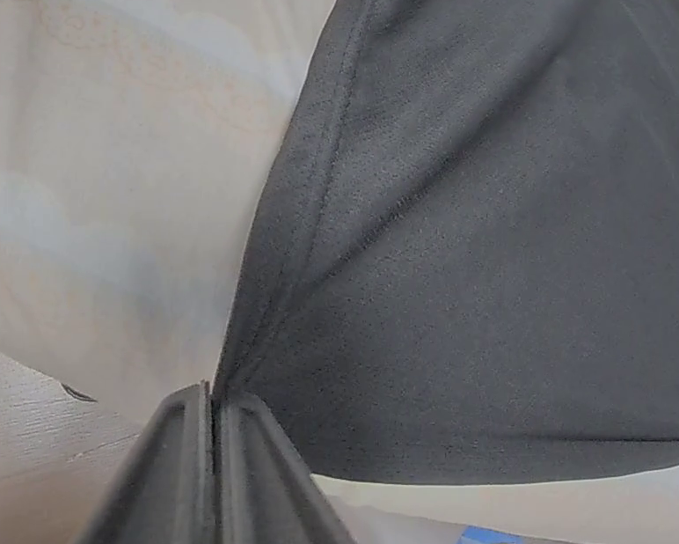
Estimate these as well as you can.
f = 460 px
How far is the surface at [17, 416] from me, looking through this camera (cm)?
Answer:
42.6 centimetres
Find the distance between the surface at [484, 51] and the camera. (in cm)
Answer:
16.5 centimetres
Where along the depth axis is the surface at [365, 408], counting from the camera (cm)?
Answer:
14.3 centimetres
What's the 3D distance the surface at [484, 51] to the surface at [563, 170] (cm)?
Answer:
5.6 centimetres
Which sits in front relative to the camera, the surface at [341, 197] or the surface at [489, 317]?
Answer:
the surface at [341, 197]
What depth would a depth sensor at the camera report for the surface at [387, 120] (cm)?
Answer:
14.3 centimetres
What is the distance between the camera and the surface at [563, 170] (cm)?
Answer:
17.9 centimetres
